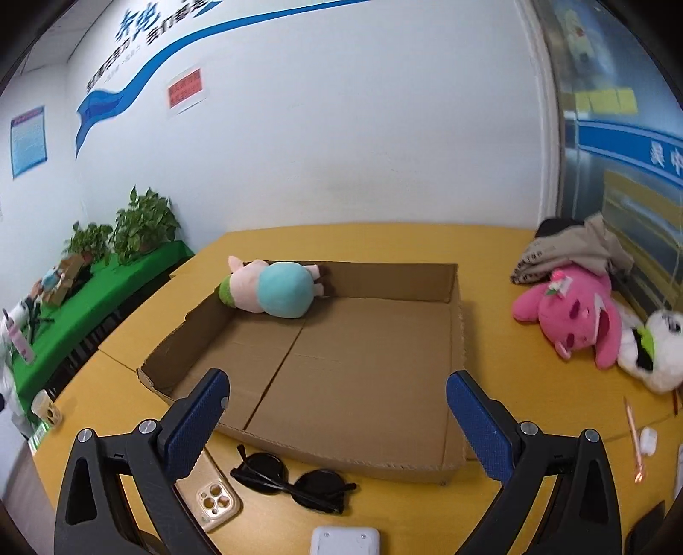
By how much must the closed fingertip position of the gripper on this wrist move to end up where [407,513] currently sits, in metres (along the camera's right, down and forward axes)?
(0.069, 0.187, 0.060)

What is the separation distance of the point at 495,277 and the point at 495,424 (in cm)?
54.3

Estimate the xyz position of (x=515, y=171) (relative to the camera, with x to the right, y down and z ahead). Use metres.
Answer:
(0.602, -0.410, 0.670)

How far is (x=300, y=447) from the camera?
275 mm

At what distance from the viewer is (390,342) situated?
406 millimetres

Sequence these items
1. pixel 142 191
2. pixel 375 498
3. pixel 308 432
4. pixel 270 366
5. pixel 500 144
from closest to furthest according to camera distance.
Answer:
pixel 375 498, pixel 308 432, pixel 270 366, pixel 500 144, pixel 142 191

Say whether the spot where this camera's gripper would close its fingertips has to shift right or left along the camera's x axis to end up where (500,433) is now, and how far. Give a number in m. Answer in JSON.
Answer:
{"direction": "right", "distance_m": 0.054}

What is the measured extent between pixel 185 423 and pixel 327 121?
96.0 centimetres

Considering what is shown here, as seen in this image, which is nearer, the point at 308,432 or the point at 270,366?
the point at 308,432

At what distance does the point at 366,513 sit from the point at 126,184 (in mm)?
1978

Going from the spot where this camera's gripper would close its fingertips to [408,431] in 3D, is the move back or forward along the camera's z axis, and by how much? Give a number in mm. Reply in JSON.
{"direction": "forward", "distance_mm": 144}

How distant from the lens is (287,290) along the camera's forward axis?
443mm

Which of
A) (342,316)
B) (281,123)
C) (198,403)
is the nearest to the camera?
(198,403)

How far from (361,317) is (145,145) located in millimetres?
1509

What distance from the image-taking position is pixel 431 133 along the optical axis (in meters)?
0.704

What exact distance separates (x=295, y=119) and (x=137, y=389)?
955 mm

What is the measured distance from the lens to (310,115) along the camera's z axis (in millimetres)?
781

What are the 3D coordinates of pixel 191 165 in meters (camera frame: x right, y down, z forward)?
(-0.702, -0.611, 1.011)

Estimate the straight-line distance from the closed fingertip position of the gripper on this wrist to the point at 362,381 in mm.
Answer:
241

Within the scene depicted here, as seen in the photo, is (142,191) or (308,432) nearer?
(308,432)

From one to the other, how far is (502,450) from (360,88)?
96.0 centimetres

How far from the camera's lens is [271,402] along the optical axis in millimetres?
340

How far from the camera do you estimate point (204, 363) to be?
16.31 inches

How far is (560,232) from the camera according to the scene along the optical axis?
385mm

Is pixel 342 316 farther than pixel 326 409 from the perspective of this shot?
Yes

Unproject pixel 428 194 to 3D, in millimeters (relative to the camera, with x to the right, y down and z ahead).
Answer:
(313, -340, 826)

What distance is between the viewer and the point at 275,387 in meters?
0.361
